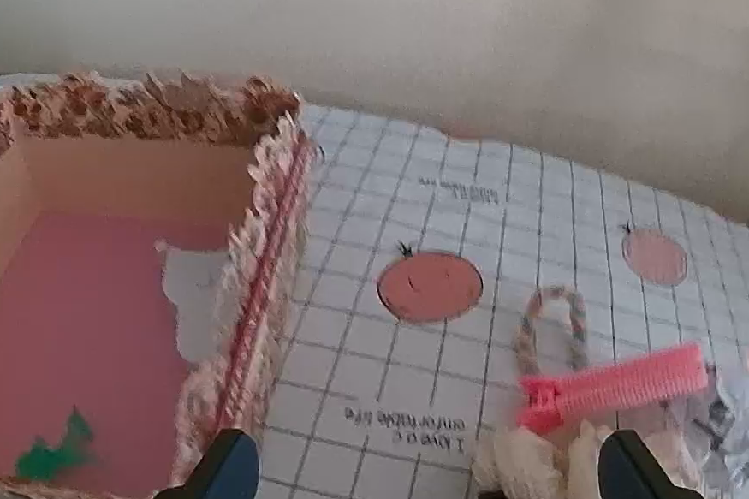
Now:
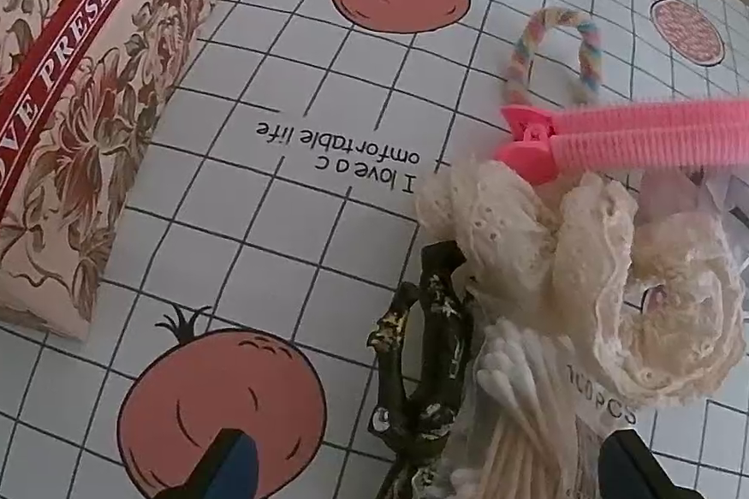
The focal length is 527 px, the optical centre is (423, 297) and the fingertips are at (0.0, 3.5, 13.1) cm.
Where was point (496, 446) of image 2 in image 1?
out of view
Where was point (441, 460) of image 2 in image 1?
out of view
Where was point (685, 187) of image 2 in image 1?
[656, 412]
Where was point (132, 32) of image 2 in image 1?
[260, 359]
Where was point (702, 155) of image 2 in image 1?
[662, 391]
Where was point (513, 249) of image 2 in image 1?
[539, 492]
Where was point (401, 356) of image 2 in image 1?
out of view
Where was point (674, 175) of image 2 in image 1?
[647, 406]
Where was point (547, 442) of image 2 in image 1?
out of view
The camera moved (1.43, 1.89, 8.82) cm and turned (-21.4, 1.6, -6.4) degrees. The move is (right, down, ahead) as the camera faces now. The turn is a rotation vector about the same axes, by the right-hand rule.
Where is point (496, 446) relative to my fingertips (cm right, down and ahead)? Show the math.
In image 1: out of view, so can't triangulate
Depth by eye ≈ 13.8 cm
Right of the camera = (x - centre x) · depth / focal length = (496 - 423) · 13.8 / 527 = 1.9 cm
Down from the camera = (y - centre y) · depth / focal length = (446 - 297) · 13.8 / 527 = 3.9 cm
From the fingertips = (right, down, depth) - fingertips = (1.9, 3.9, 13.8) - (0.0, 3.5, 13.1) = (1.9, 0.4, 0.7) cm
Between the fingers? maybe
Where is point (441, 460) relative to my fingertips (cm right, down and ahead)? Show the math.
In image 1: out of view, so can't triangulate
Depth by eye ≈ 14.2 cm
Right of the camera ≈ 0.5 cm
Down from the camera ≈ 4.6 cm
From the fingertips = (right, down, depth) - fingertips = (0.5, 4.6, 14.2) - (0.0, 3.5, 13.1) = (0.5, 1.1, 1.1) cm
Between the fingers? maybe
